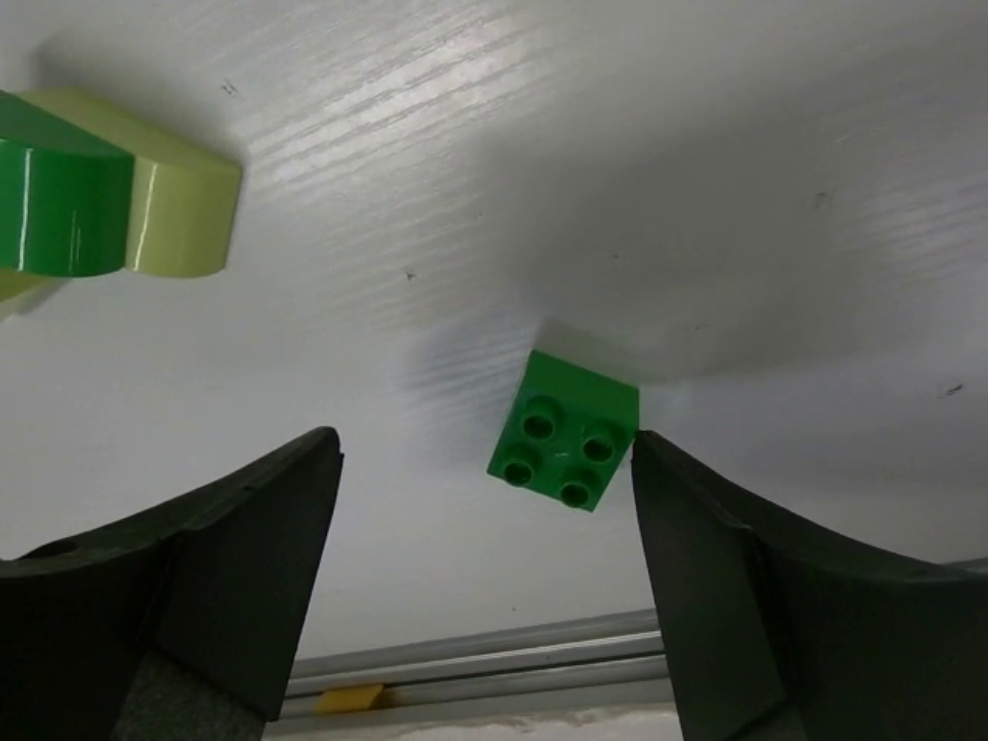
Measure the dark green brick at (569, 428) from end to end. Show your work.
True size: about 3.5 cm
Opposite edges: (545, 494), (591, 371)
Size in the image = sqrt((591 - 545)^2 + (494 - 371)^2) = 131 px
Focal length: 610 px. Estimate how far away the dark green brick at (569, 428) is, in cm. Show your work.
Depth = focal length * true size / size in the image = 610 * 3.5 / 131 = 16.3 cm
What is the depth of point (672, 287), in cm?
15.0
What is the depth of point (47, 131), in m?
0.13
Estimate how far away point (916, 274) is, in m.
0.14
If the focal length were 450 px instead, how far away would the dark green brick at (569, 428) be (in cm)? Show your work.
Depth = focal length * true size / size in the image = 450 * 3.5 / 131 = 12.0 cm
